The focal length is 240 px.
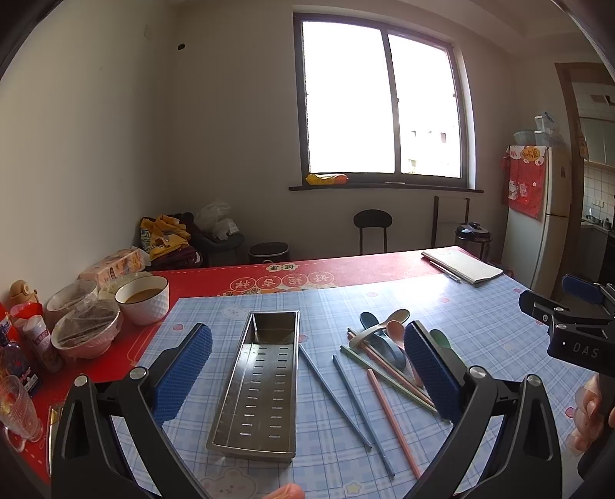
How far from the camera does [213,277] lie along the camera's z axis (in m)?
0.69

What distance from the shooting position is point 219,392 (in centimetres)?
28.8

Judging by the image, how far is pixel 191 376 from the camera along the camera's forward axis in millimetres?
82

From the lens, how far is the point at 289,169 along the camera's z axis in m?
1.38

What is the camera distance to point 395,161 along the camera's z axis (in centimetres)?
154.6

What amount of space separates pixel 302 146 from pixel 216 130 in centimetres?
55.1

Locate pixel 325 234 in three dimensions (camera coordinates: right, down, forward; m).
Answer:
(0.112, -0.095, 1.499)

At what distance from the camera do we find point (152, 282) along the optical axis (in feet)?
1.69

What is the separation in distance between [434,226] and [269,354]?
5.261ft

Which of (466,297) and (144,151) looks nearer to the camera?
(466,297)

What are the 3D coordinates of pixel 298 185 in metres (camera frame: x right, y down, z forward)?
(-0.056, -0.391, 1.407)

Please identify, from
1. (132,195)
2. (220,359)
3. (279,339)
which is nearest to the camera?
(220,359)

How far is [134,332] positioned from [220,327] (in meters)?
0.22

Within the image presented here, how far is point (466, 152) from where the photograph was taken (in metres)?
1.54

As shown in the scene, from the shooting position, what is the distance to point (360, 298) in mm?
539

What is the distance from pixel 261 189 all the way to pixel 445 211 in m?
1.33

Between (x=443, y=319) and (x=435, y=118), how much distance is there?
1.76m

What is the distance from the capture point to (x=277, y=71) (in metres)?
1.18

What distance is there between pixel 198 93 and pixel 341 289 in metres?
1.46

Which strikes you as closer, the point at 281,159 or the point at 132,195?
the point at 132,195

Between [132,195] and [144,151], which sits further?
[144,151]

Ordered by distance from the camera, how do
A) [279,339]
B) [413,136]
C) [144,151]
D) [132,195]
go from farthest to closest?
1. [413,136]
2. [144,151]
3. [132,195]
4. [279,339]

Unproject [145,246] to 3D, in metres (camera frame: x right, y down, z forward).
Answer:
(-0.717, -0.017, 0.871)
